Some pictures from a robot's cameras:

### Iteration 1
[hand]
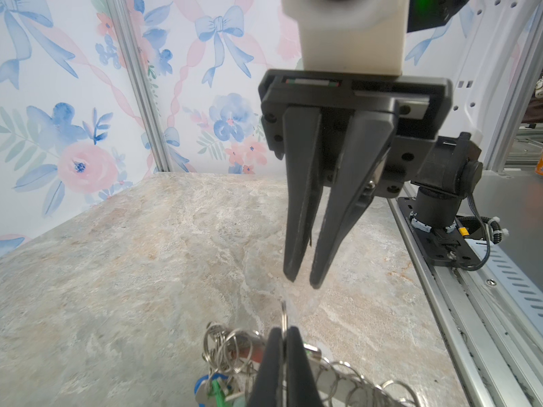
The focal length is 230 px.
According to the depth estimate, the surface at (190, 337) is 26.2 centimetres from the camera.
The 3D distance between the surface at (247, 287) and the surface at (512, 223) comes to 48.1 centimetres.

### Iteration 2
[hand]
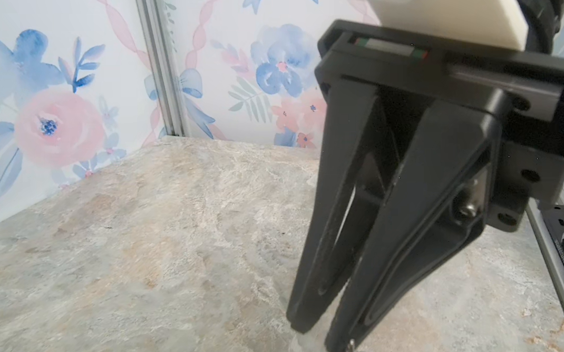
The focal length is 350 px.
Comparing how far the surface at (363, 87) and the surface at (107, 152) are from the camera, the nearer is the surface at (363, 87).

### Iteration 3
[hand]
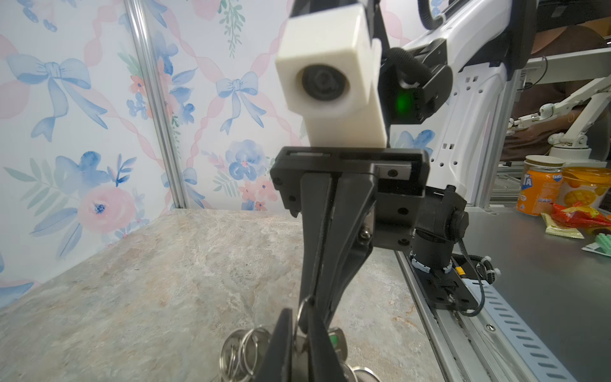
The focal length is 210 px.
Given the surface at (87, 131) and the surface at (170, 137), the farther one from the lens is the surface at (170, 137).

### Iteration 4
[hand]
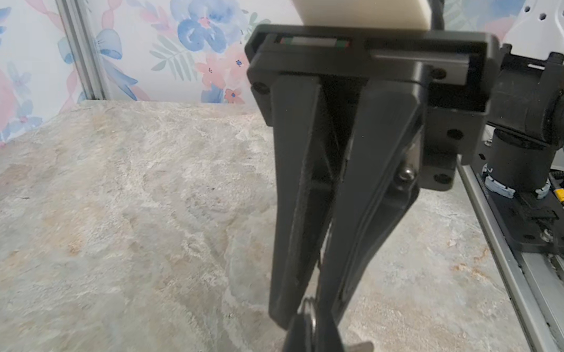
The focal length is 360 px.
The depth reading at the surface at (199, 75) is 76.3 centimetres.
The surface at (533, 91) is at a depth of 31.4 centimetres.
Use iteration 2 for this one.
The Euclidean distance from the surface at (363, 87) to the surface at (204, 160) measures 59.5 centimetres.
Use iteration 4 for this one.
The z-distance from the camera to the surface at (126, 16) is 72.8 centimetres.
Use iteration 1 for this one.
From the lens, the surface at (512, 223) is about 38.8 centimetres away.
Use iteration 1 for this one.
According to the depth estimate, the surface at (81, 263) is 40.1 centimetres from the camera.
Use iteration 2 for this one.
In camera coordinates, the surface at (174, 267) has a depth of 43.6 centimetres.
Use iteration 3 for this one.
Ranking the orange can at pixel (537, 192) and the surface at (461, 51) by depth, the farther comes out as the orange can at pixel (537, 192).
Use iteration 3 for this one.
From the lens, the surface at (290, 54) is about 8.1 centimetres away.
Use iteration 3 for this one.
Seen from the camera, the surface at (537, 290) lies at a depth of 35.3 centimetres.
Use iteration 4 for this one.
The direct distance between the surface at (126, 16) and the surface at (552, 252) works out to 79.8 centimetres.
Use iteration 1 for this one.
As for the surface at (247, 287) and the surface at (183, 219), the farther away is the surface at (183, 219).
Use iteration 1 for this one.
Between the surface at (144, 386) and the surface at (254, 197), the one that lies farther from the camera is the surface at (254, 197).
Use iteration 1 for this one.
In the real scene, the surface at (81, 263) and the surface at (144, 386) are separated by 27.4 centimetres, point to point.
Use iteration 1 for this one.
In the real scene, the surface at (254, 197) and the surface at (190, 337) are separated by 34.3 centimetres, point to point.
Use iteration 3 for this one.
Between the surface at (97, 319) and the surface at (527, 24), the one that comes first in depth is the surface at (527, 24).
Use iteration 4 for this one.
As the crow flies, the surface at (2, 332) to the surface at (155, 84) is 56.5 centimetres.
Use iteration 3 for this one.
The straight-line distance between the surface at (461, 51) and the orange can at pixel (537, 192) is 51.2 centimetres.
